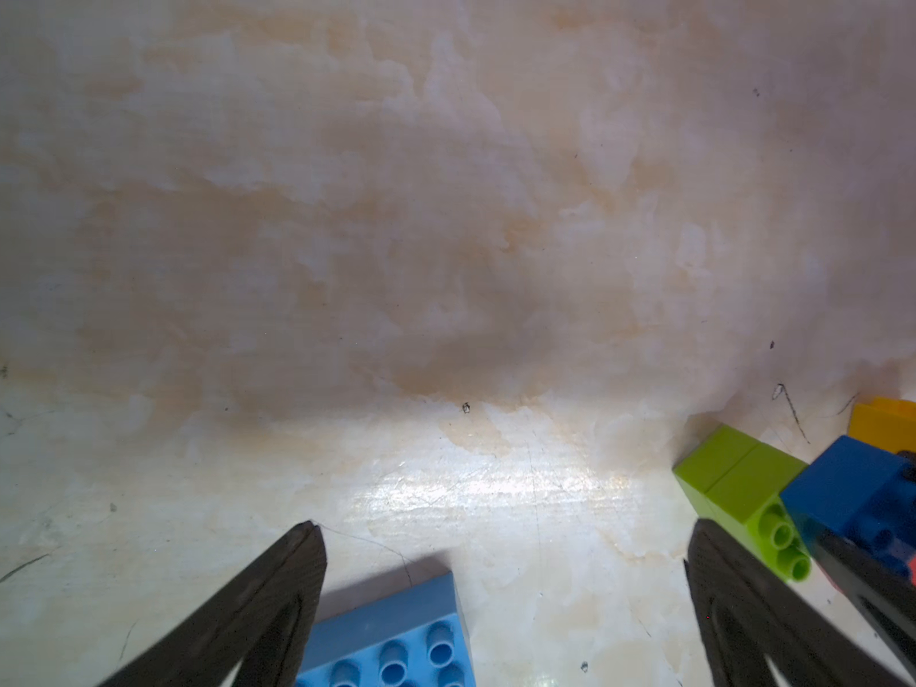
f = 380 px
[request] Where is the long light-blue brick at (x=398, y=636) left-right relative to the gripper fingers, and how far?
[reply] 1.3 inches left
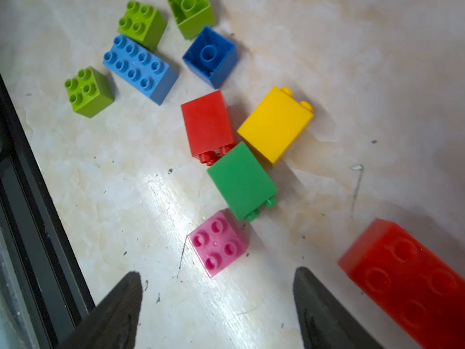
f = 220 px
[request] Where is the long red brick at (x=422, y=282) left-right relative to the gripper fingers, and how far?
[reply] 3.3 inches right
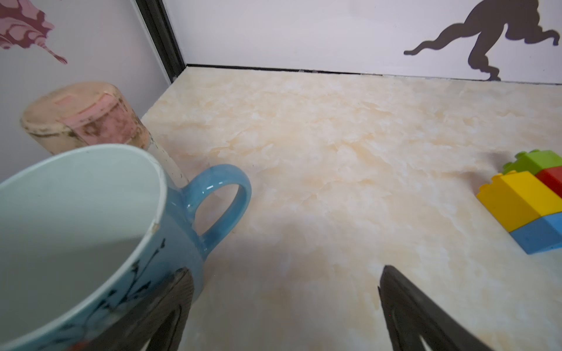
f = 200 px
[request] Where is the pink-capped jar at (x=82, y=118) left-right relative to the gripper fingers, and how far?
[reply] 4.2 inches left
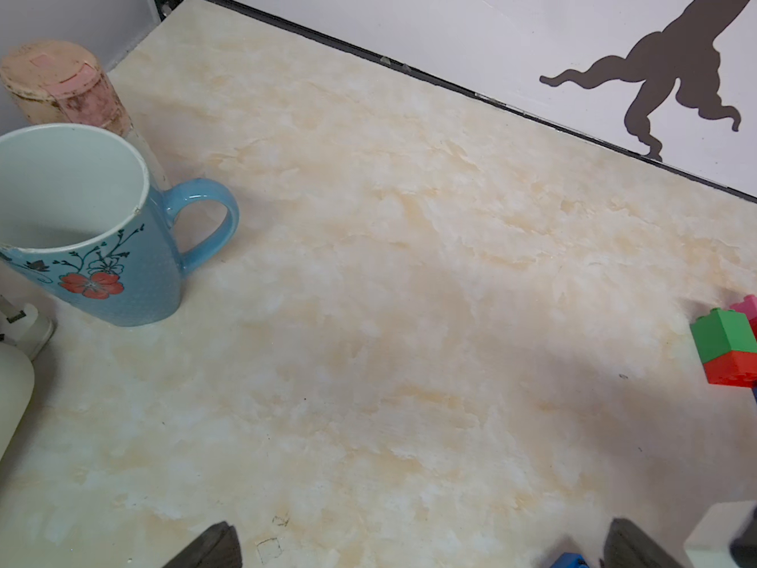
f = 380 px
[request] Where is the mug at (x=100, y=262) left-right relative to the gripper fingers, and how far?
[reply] 6.3 inches left
